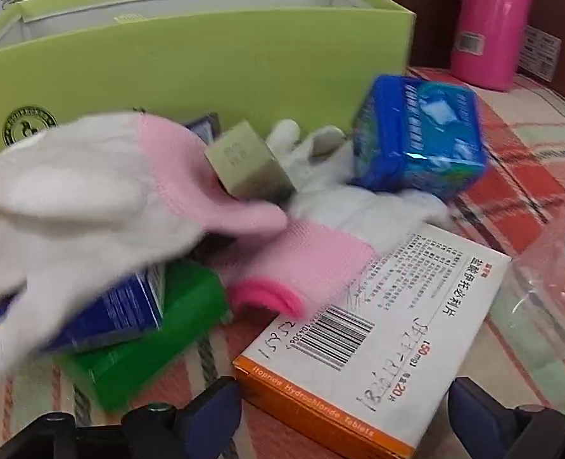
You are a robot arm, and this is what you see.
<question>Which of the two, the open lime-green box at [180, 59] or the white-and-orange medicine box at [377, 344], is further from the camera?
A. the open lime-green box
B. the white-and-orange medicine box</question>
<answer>A</answer>
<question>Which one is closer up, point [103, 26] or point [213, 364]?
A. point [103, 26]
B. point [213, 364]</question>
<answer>B</answer>
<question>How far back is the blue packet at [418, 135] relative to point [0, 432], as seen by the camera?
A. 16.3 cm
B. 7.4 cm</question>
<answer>B</answer>
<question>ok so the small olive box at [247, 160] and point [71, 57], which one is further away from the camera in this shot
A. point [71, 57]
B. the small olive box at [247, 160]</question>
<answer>A</answer>
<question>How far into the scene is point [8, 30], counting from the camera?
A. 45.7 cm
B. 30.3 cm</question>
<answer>B</answer>
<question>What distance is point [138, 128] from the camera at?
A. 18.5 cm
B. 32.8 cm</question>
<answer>A</answer>
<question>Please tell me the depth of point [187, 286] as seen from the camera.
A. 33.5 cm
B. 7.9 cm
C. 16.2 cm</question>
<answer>C</answer>
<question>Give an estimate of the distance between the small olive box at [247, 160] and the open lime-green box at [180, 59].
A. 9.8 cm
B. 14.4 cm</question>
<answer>A</answer>
